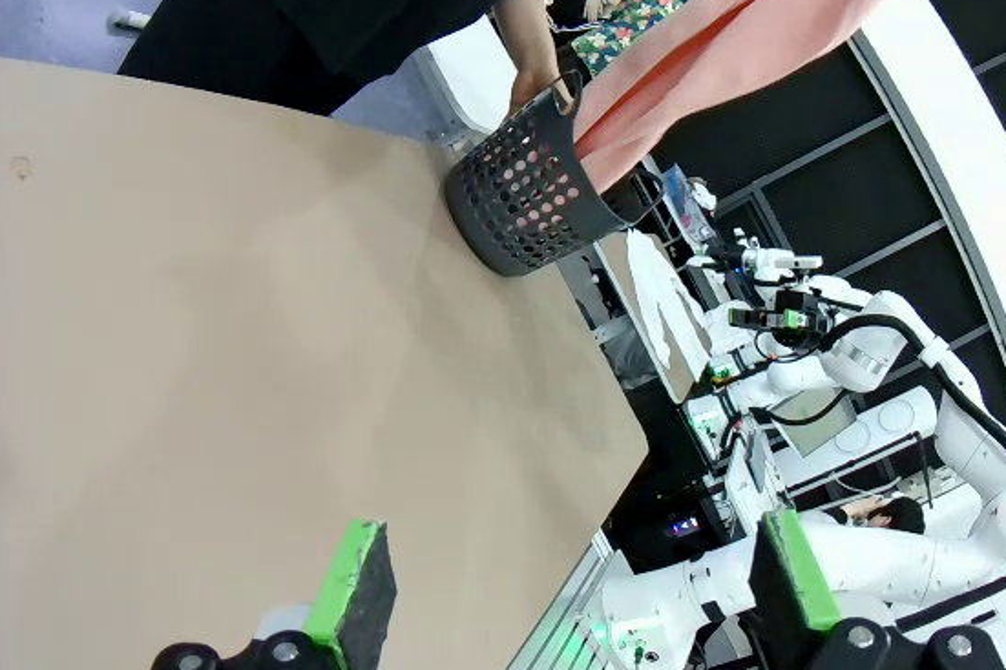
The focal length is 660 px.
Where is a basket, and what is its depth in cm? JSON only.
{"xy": [524, 201], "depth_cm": 83.9}
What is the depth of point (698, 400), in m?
2.18
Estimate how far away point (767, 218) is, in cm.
458.5
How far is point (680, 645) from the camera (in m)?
0.99
